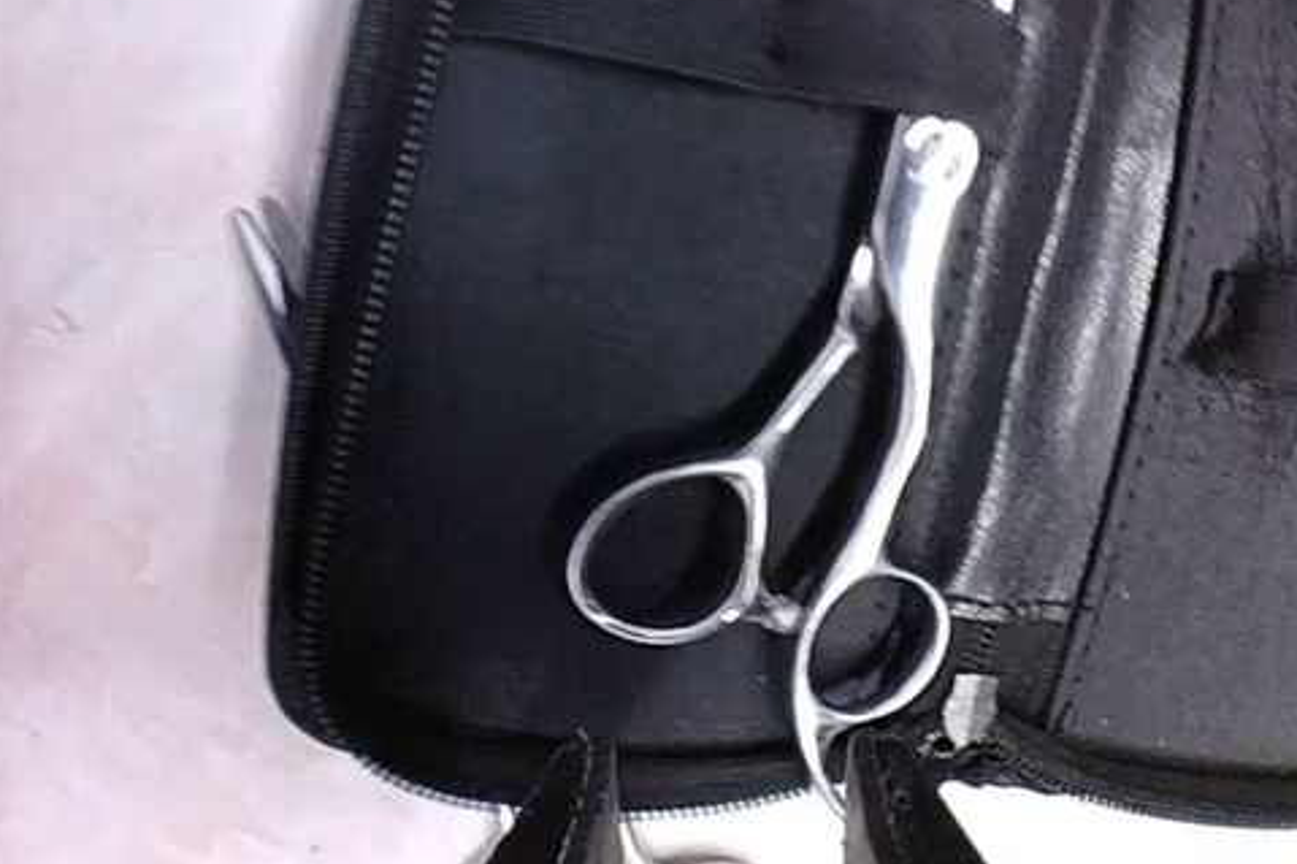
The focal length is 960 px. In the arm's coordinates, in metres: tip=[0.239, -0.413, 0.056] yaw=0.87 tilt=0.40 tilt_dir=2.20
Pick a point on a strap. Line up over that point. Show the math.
Strap: pixel (1279, 329)
Going straight down, the gripper lands at: (702, 644)
Offset right in the picture ≈ 0.089 m
Offset up in the picture ≈ 0.043 m
Picture right, in the arm's axes = (cos(yaw), sin(yaw)) = (cos(0.87), sin(0.87)) = (0.645, 0.764)
Picture up, in the arm's axes = (-sin(yaw), cos(yaw)) = (-0.764, 0.645)
Move = offset right * picture right + offset up * picture up = 0.089 * (0.645, 0.764) + 0.043 * (-0.764, 0.645) = (0.025, 0.096) m
Goal = tip + move = (0.239, -0.413) + (0.025, 0.096) = (0.264, -0.317) m
Length of the move = sqrt(0.025^2 + 0.096^2) = 0.099 m
Lined up before the move (within 0.02 m)? 0.099 >= 0.02, so no
